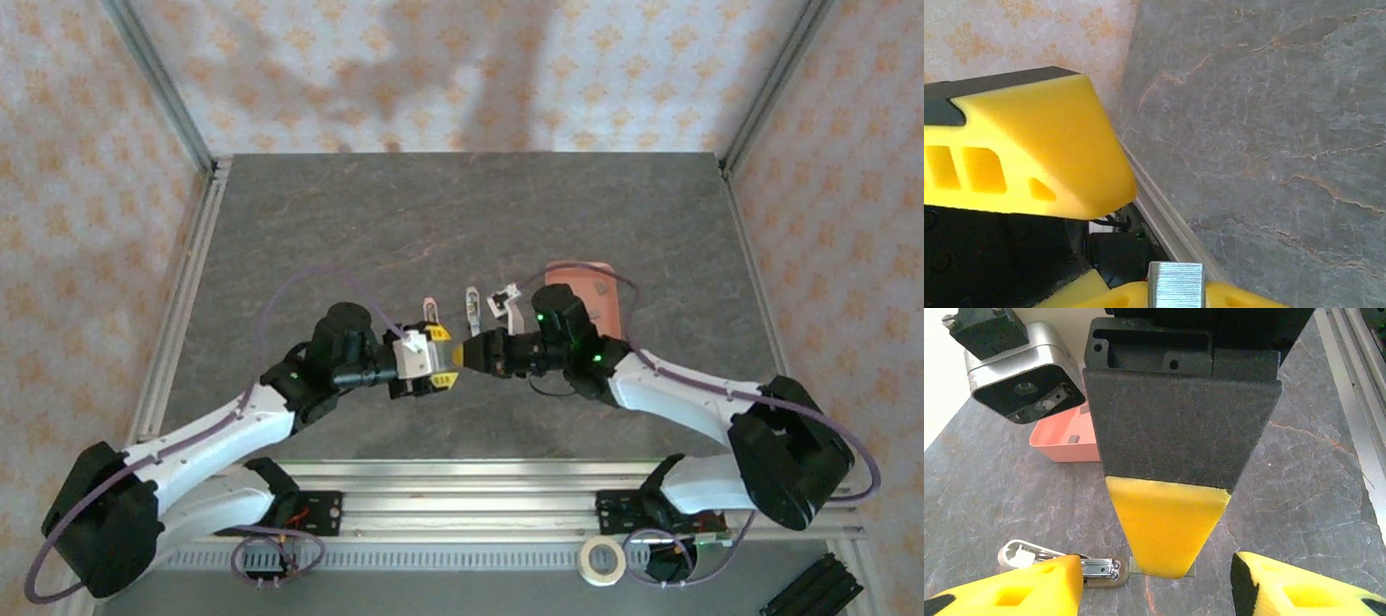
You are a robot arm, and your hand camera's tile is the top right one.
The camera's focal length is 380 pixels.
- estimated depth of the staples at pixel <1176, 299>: 3 in
